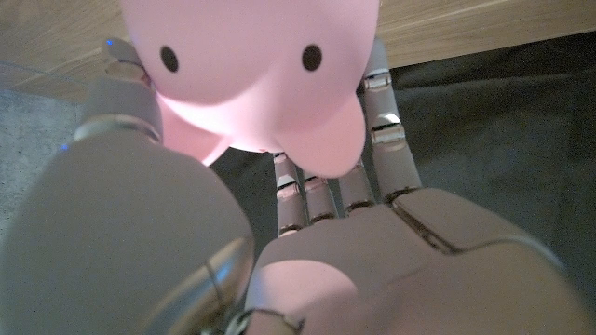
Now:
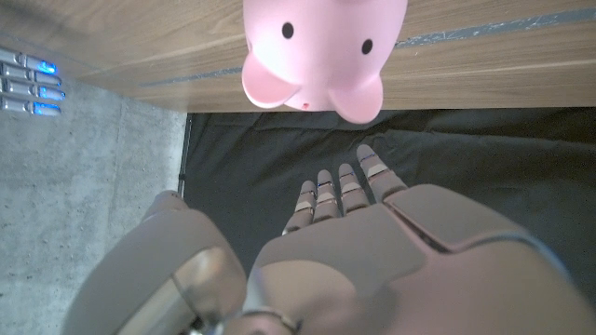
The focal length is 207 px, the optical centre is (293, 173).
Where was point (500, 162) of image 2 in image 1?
[464, 106]
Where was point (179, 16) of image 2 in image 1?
out of view
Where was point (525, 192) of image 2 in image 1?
[488, 129]
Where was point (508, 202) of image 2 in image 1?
[475, 141]
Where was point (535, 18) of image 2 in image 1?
out of view
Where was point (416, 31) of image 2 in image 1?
out of view
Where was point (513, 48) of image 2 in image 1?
out of view
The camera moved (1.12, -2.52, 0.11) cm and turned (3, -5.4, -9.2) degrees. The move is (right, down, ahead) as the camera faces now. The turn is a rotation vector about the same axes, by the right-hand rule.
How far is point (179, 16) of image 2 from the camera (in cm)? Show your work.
Match in image 1: out of view, so can't triangulate
Estimated depth ≈ 26.3 cm
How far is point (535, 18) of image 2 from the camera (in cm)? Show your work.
Match in image 1: out of view, so can't triangulate
Estimated depth ≈ 19.9 cm
